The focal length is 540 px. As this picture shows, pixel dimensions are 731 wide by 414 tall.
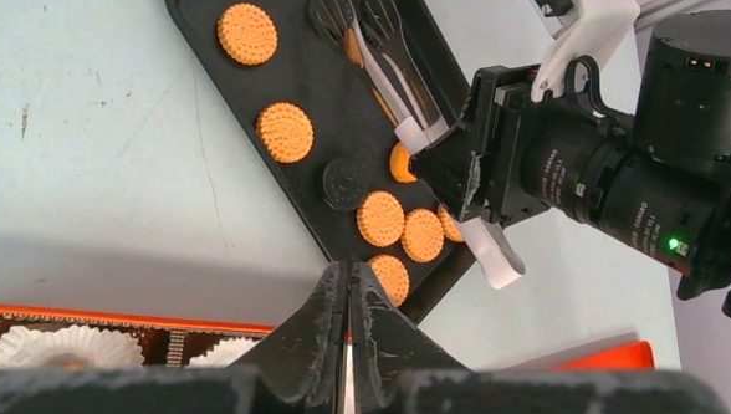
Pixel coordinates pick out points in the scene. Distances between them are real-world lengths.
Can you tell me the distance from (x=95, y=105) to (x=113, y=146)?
0.03m

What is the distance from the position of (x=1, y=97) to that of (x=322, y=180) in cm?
22.6

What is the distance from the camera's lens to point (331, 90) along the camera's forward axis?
0.47 metres

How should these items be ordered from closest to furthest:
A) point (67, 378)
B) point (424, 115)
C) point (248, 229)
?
point (67, 378)
point (248, 229)
point (424, 115)

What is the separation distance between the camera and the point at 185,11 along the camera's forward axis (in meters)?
0.40

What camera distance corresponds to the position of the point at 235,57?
412 mm

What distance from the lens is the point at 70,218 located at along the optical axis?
0.34m

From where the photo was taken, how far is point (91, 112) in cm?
35.3

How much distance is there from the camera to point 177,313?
14.45 inches

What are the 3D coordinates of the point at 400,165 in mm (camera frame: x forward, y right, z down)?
(486, 32, -37)

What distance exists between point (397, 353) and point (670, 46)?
0.650 ft

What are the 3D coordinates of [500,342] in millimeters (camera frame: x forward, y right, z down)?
(547, 137, 138)

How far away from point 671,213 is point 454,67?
0.32 meters

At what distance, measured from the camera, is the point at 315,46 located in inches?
18.30

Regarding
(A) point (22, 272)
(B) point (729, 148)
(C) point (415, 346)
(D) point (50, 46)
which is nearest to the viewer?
(C) point (415, 346)

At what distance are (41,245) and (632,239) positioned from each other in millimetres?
340

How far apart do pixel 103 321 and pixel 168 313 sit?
67mm

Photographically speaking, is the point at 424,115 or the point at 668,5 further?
the point at 668,5

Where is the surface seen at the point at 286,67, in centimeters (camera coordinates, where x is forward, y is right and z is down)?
(44.5, -6.6, -11.6)

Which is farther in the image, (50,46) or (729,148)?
(50,46)

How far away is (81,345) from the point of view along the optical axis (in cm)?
31.1

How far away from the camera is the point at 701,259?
24.5cm

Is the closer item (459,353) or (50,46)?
(50,46)
